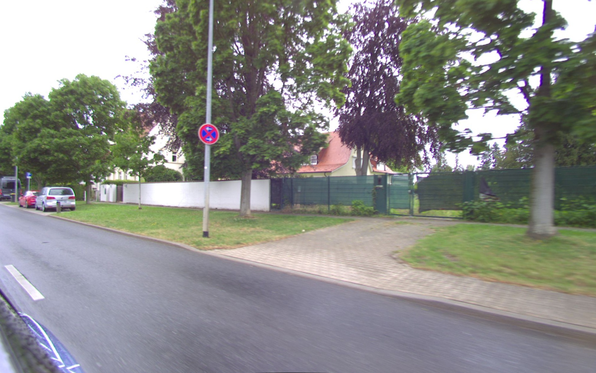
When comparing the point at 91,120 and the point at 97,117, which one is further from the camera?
the point at 91,120

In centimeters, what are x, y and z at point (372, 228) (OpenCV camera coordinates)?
(256, 135, 1000)

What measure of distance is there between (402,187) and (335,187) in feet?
11.2

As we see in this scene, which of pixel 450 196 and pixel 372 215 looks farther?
pixel 372 215

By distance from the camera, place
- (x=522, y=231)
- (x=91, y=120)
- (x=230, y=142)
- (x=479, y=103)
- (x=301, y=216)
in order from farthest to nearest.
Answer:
(x=91, y=120), (x=301, y=216), (x=230, y=142), (x=522, y=231), (x=479, y=103)

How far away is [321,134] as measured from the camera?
11.2 meters

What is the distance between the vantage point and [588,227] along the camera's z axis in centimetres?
891

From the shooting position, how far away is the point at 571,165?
33.7 metres

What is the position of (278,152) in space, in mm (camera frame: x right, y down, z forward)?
(-512, -1090, 10483)

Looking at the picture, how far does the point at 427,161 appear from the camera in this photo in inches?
1181

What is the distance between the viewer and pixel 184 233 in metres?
10.1

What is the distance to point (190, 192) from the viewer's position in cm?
2431

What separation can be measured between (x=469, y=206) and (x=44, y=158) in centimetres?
2866

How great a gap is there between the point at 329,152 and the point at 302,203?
69.6 feet

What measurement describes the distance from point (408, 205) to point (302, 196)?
228 inches

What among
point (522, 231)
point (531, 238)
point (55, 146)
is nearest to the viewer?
point (531, 238)

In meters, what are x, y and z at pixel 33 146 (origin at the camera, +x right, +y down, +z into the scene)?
(-20.00, -2.91, 23.78)

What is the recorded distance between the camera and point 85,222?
547 inches

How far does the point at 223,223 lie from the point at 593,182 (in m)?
12.4

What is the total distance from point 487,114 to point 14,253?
1147 cm

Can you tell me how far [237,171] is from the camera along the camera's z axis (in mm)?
11416

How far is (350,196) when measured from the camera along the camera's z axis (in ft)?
49.2

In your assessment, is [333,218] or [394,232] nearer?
[394,232]
